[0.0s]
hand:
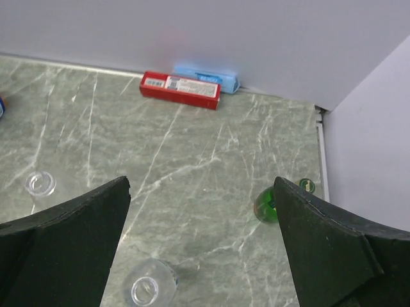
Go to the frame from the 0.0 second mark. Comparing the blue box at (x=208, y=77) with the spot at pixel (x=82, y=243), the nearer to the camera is the spot at pixel (x=82, y=243).
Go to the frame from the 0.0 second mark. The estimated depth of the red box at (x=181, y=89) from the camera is 58.7 cm.
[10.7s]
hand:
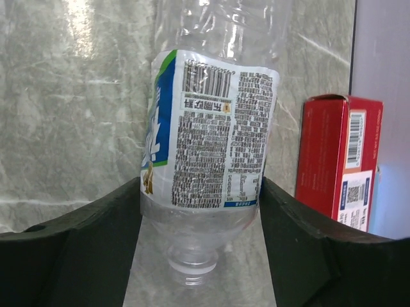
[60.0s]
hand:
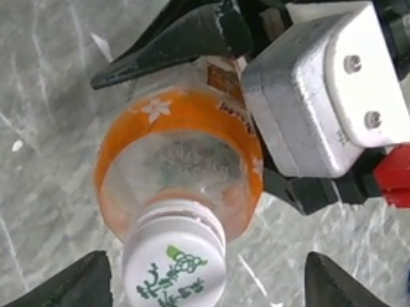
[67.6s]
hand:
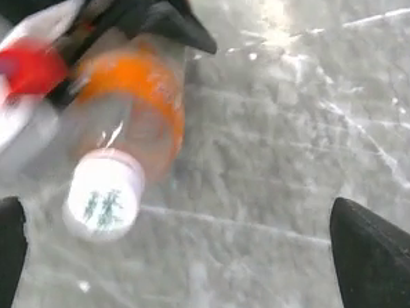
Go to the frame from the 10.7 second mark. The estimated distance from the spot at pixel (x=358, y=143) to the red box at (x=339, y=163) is 2.3 cm.
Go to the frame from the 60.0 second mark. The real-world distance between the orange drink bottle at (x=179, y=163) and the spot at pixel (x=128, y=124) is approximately 2.6 cm.
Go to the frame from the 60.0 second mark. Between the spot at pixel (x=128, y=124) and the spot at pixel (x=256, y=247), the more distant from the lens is the spot at pixel (x=256, y=247).
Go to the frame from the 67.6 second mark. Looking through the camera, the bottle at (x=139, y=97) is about 24.5 cm away.
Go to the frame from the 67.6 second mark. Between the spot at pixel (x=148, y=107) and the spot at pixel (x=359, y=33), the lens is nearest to the spot at pixel (x=148, y=107).
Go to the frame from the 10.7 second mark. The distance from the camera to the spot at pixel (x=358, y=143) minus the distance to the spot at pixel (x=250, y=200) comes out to 6.8 cm.
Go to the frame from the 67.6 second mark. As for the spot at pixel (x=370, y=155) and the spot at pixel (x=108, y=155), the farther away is the spot at pixel (x=370, y=155).
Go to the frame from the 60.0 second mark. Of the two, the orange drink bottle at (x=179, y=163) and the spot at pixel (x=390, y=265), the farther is the spot at pixel (x=390, y=265).
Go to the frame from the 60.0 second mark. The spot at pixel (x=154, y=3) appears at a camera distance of 40.7 cm.
